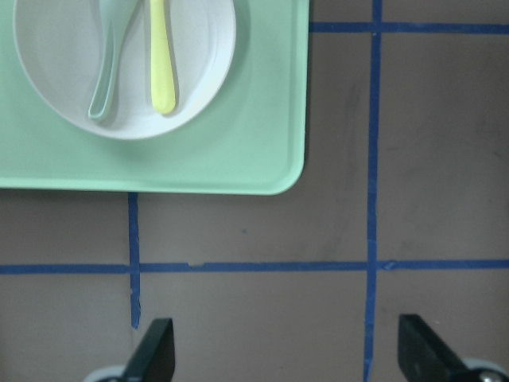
<question>To move the plate @ (57, 32) toward the middle of the image, do I slide it left or right?</question>
<answer>right</answer>
<question>Starting from the centre of the picture, which direction leads away from the plate @ (57, 32), right or left?</question>
<answer>right</answer>
<question>Does a rightward nudge carry the spoon @ (106, 81) away from the centre or toward the centre of the image?</question>
<answer>toward the centre</answer>
